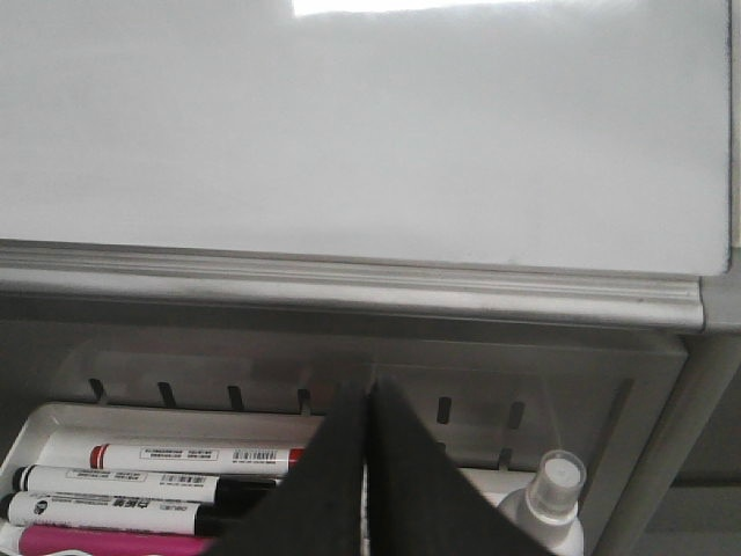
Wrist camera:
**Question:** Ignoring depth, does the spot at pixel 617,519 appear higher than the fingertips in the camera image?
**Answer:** No.

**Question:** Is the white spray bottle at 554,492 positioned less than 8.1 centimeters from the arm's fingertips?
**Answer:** No.

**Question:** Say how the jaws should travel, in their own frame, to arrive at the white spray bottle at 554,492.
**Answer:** Right by 7.1 centimeters, then down by 9.2 centimeters, then forward by 8.0 centimeters.

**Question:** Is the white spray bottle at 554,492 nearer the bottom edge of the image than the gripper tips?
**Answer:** Yes.

